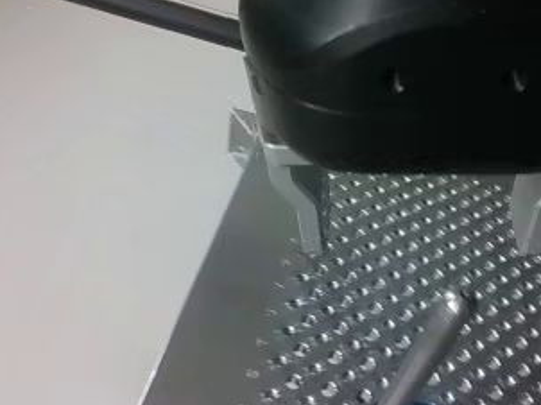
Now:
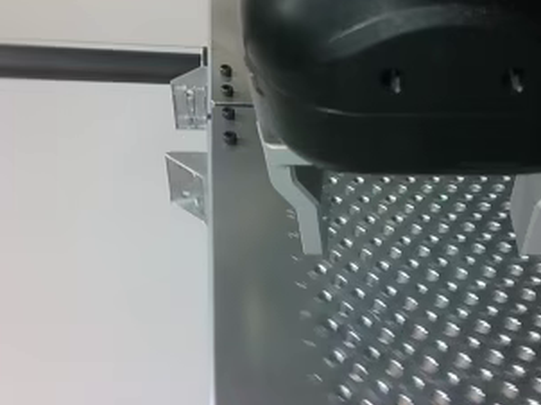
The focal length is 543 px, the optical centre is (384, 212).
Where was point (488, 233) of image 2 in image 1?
[481, 253]
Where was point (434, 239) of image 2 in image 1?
[429, 242]
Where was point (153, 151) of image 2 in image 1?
[226, 108]
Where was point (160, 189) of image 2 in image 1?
[219, 138]
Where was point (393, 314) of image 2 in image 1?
[364, 290]
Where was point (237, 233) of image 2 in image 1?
[261, 187]
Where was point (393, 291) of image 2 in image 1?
[373, 272]
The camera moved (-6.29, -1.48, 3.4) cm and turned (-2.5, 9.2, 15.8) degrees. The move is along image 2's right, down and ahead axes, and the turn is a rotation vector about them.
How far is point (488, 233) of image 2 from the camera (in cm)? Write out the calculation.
Same point in image 1: (481, 253)
Lens distortion: small
Corrected for the turn = (481, 253) rotated by (2.5, -9.2, -15.8) degrees = (398, 213)
Shift in x = 398 - 488 = -90 px
Pixels from centre = 398 - 384 = 14 px
Depth = (focal length × move right - pixels from centre × move ahead) / shift = (543 × (-6.29) - 14 × 3.4) / (-90) = (-3415.47 - 47.6) / (-90) = -3463.07 / (-90) = 38.5 cm
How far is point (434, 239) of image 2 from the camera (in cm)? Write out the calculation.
Same point in image 1: (429, 242)
Lens distortion: small
Corrected for the turn = (429, 242) rotated by (2.5, -9.2, -15.8) degrees = (346, 217)
Shift in x = 346 - 434 = -88 px
Pixels from centre = 346 - 384 = -38 px
Depth = (focal length × move right - pixels from centre × move ahead) / shift = (543 × (-6.29) - (-38) × 3.4) / (-88) = (-3415.47 - (-129.2)) / (-88) = -3286.27 / (-88) = 37.3 cm
